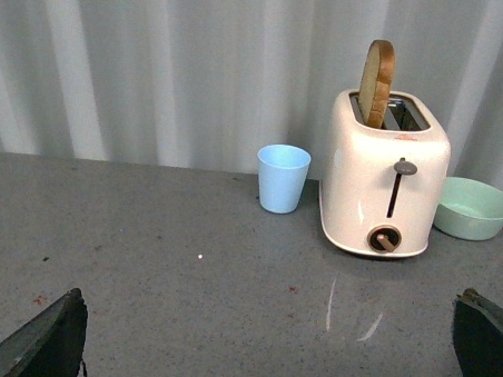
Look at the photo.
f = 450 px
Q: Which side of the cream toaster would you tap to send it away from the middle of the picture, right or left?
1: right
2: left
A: 2
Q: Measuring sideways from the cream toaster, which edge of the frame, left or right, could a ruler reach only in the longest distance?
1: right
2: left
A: 2
